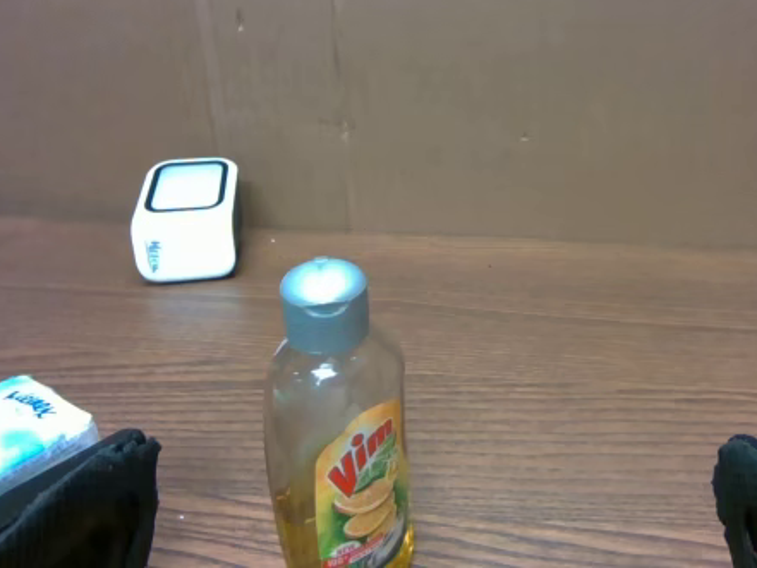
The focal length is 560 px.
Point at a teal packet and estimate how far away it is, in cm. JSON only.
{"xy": [6, 433], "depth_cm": 19.9}
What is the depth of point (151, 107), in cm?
61.0
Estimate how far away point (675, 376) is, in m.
0.409
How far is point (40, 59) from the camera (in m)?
0.600
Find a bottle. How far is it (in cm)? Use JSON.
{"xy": [335, 422], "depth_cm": 20.5}
